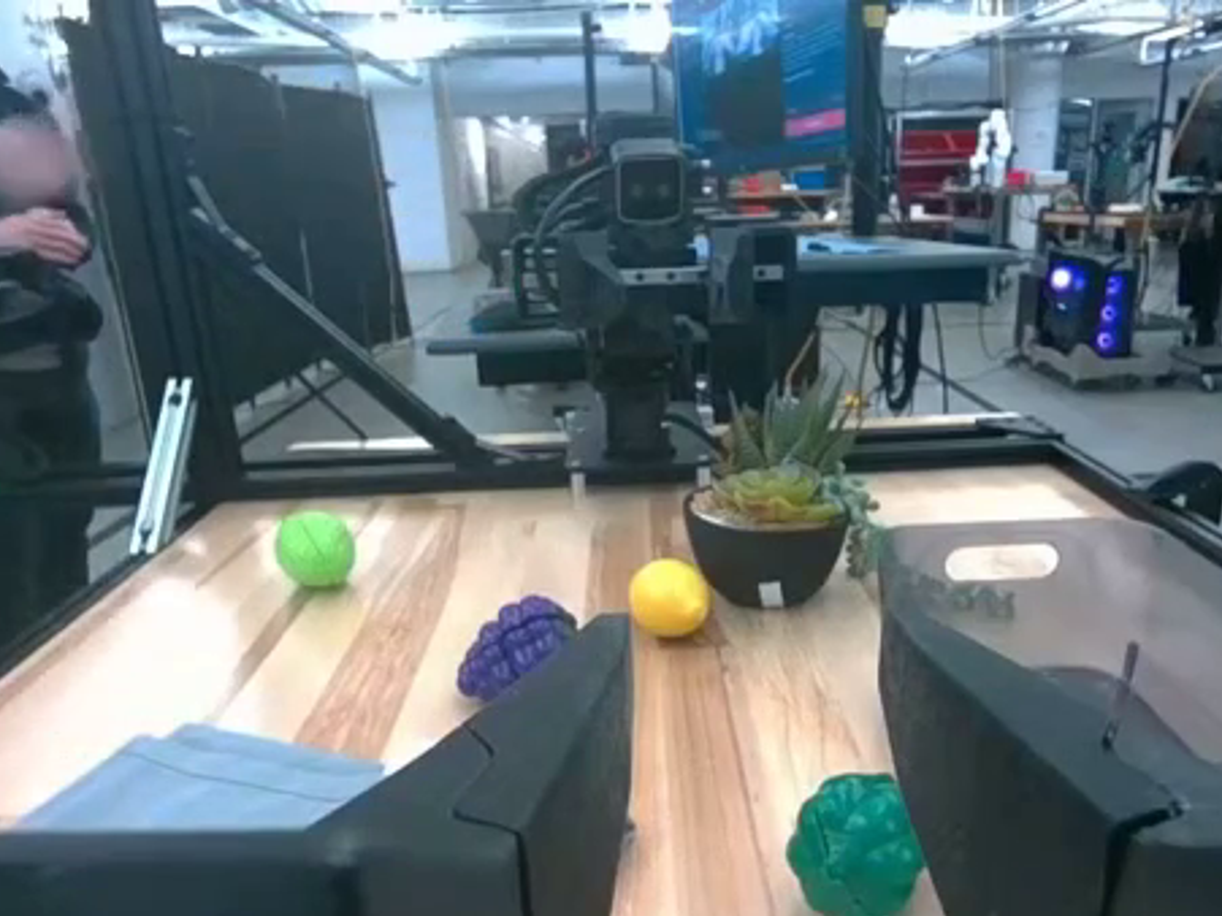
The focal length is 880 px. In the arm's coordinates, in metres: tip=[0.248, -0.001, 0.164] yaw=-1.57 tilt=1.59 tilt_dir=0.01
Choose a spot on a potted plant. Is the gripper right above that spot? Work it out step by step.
Potted plant: pixel (784, 510)
Where the gripper would land: below the image
Offset right in the image ≈ 0.051 m
Offset up in the image ≈ 0.374 m
Image right, in the arm's axes = (cos(yaw), sin(yaw)) = (cos(-1.57), sin(-1.57)) = (0.001, -1.000)
Image up, in the arm's axes = (-sin(yaw), cos(yaw)) = (1.000, 0.001)
Move = offset right × image right + offset up × image up = 0.051 × (0.001, -1.000) + 0.374 × (1.000, 0.001) = (0.374, -0.051) m
Goal = tip + move = (0.248, -0.001) + (0.374, -0.051) = (0.622, -0.052) m
Distance to move = √(0.374² + (-0.051)²) = 0.377 m
Lined up (within 0.02 m)? 0.377 ≥ 0.02, so no
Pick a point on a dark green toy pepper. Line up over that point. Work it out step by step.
Dark green toy pepper: pixel (854, 857)
Where the gripper would land: below the image
Offset right in the image ≈ 0.050 m
Offset up in the image ≈ 0.136 m
Image right, in the arm's axes = (cos(yaw), sin(yaw)) = (cos(-1.57), sin(-1.57)) = (0.001, -1.000)
Image up, in the arm's axes = (-sin(yaw), cos(yaw)) = (1.000, 0.001)
Move = offset right × image right + offset up × image up = 0.050 × (0.001, -1.000) + 0.136 × (1.000, 0.001) = (0.136, -0.050) m
Goal = tip + move = (0.248, -0.001) + (0.136, -0.050) = (0.384, -0.051) m
Distance to move = √(0.136² + (-0.050)²) = 0.145 m
Lined up to begin with (within 0.02 m)? 0.145 ≥ 0.02, so no
